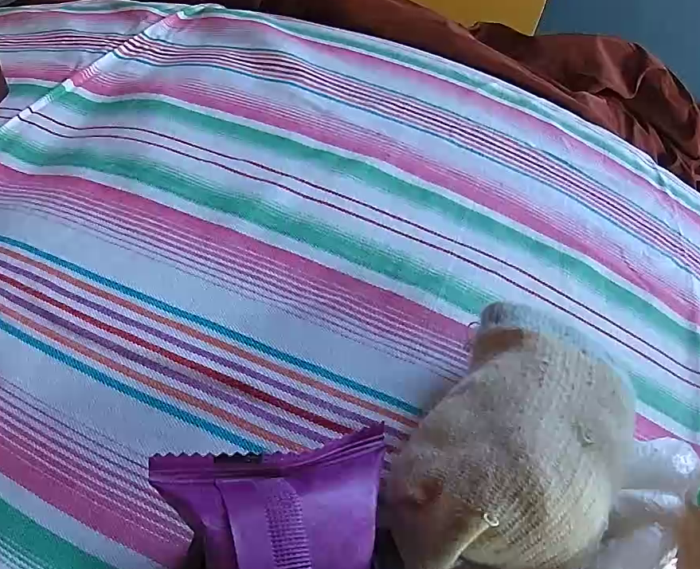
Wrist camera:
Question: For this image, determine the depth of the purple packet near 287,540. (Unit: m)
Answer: roughly 0.087 m

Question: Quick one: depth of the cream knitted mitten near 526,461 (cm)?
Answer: roughly 9.8 cm

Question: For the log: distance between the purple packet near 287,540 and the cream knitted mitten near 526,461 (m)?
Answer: roughly 0.055 m

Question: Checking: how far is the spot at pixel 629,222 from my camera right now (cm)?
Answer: roughly 24.3 cm

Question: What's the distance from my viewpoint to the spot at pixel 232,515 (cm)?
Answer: roughly 8.6 cm

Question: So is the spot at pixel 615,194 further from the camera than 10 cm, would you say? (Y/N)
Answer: Y

